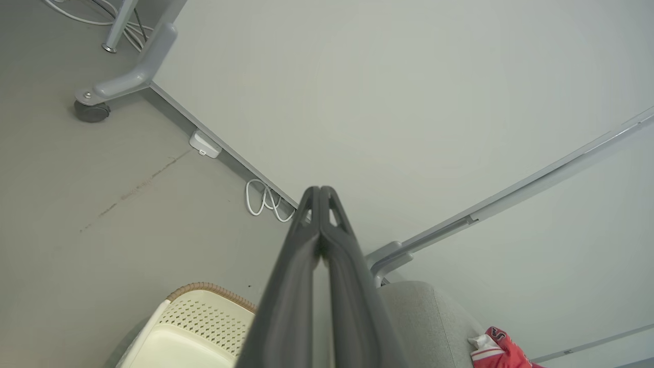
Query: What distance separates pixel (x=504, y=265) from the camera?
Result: It's roughly 93.7 centimetres from the lens.
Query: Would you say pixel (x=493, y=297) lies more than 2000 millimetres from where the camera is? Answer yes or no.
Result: No
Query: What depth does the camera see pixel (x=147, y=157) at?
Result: The camera is 62.5 centimetres from pixel (x=147, y=157).
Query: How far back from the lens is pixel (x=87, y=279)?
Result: Roughly 40.7 centimetres from the viewpoint.
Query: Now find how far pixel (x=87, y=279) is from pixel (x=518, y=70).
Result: It comes to 99.2 centimetres.
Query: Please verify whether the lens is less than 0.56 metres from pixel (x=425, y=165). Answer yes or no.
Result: No
